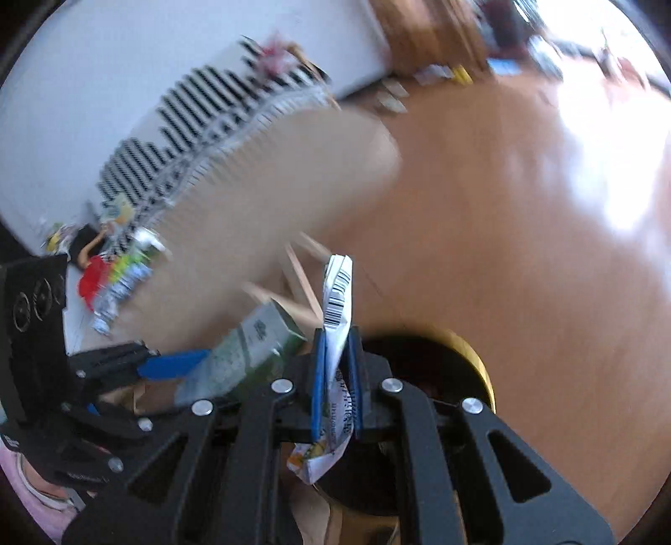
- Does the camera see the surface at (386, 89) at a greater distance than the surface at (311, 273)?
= yep
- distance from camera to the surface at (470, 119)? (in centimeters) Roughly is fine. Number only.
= 93
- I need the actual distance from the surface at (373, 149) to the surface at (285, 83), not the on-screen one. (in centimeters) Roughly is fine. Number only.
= 106
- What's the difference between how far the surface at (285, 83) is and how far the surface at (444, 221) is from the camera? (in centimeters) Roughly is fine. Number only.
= 20
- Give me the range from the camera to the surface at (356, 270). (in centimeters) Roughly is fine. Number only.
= 75
